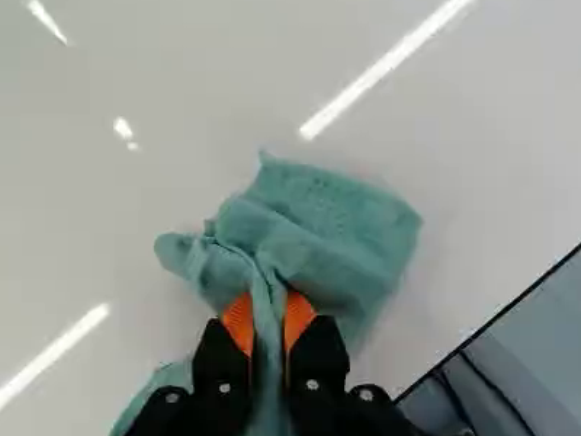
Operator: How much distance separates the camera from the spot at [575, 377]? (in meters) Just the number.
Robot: 0.829
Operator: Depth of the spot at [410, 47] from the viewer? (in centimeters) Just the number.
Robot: 24.8
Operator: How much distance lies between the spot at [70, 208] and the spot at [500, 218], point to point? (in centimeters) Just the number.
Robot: 29.7
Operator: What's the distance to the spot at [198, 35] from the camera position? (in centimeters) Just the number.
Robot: 28.1
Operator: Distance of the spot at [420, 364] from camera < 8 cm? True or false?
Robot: False
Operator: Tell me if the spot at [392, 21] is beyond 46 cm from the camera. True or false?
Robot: False
